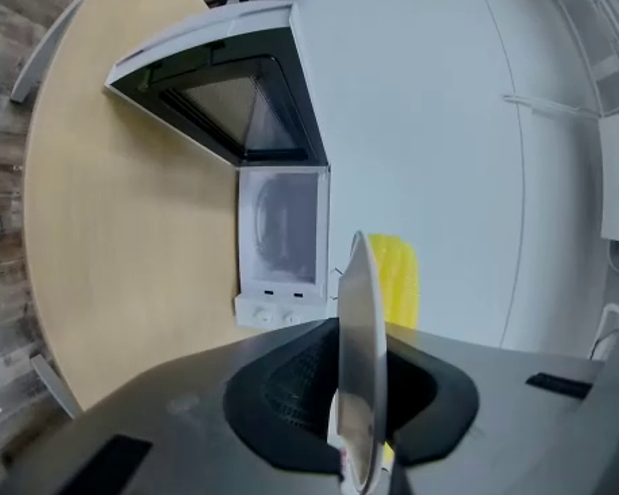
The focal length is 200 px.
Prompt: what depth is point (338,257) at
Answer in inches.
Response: around 39.1 inches

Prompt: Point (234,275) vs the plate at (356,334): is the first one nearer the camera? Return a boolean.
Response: false

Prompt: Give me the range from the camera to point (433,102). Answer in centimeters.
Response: around 74.8 centimeters

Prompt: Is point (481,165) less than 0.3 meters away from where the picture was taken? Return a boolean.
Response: false

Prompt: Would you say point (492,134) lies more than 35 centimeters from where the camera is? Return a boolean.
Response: true

